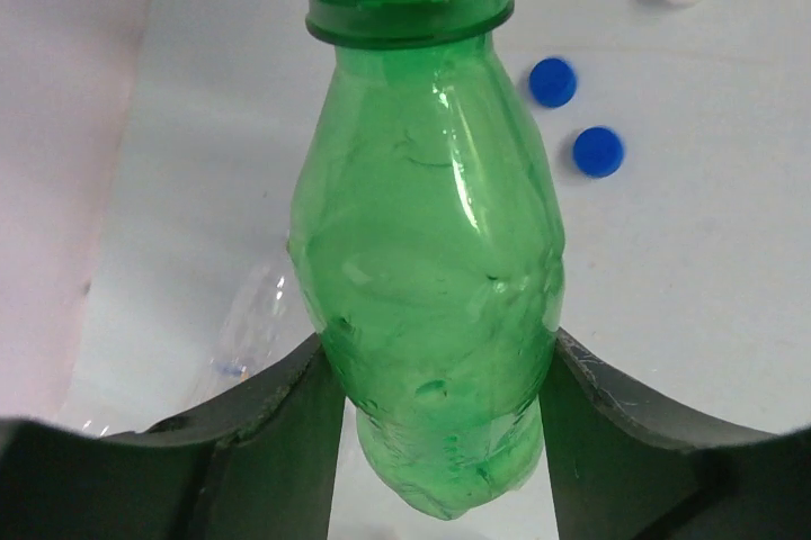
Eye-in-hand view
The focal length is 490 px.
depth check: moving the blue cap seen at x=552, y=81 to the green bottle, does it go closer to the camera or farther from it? closer
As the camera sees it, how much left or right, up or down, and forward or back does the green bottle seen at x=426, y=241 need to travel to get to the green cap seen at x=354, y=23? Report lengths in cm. left: 0.9, up: 3.0, back: 1.3
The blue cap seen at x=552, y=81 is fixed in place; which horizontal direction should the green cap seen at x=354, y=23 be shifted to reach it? right
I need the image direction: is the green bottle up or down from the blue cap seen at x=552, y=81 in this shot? down
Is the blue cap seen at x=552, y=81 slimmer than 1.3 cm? No.
